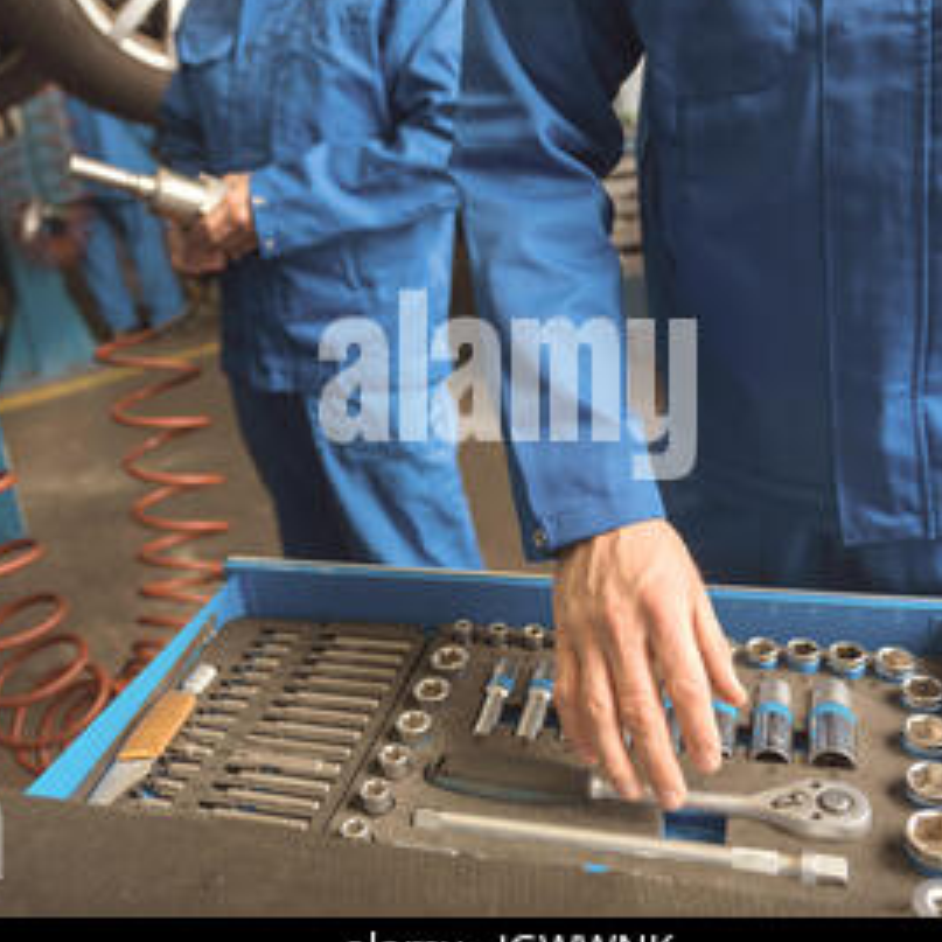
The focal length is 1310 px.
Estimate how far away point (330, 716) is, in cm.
83.9
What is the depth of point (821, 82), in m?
0.840
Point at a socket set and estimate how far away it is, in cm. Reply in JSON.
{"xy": [516, 782], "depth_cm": 77.0}
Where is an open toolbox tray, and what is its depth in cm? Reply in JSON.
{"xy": [400, 653], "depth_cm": 90.0}
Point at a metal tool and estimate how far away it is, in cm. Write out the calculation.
Location: (639, 845)
Edge pixels: (414, 817), (845, 873)
Span in pixels = √((845 − 414)² + (873 − 817)²) = 435 px
Actual span ≈ 23.1 cm
Distance = focal length × actual span / span in pixels = 1310 × 23.1 / 435 = 69.6 cm
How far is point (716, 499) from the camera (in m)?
1.007
